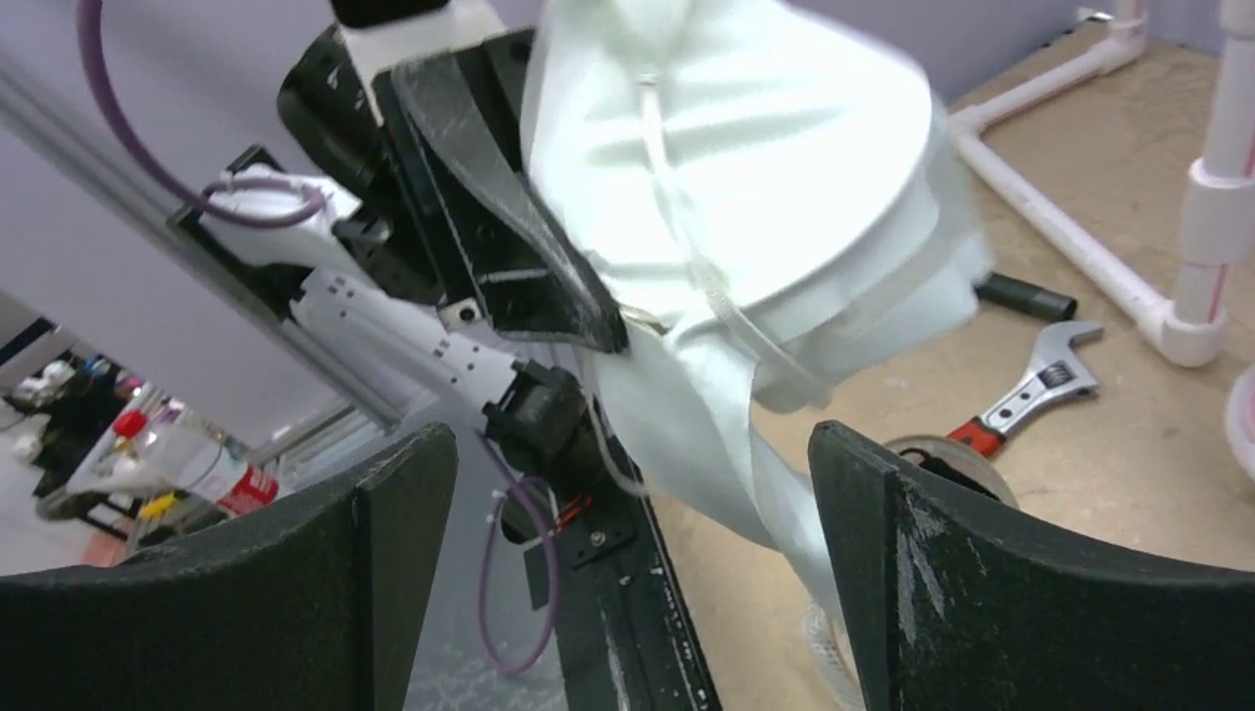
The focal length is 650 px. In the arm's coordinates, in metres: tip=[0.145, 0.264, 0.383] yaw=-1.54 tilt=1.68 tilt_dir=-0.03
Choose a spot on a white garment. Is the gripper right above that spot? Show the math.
White garment: pixel (739, 148)
Where the gripper would land: below the image
Offset right in the image ≈ 0.041 m
Offset up in the image ≈ 0.080 m
Image right, in the arm's axes = (cos(yaw), sin(yaw)) = (cos(-1.54), sin(-1.54)) = (0.031, -1.000)
Image up, in the arm's axes = (-sin(yaw), cos(yaw)) = (1.000, 0.031)
Move = offset right * image right + offset up * image up = 0.041 * (0.031, -1.000) + 0.080 * (1.000, 0.031) = (0.081, -0.039) m
Goal = tip + move = (0.145, 0.264) + (0.081, -0.039) = (0.226, 0.225) m
Length of the move = sqrt(0.081^2 + (-0.039)^2) = 0.090 m
Lined up (within 0.02 m)? 0.090 >= 0.02, so no
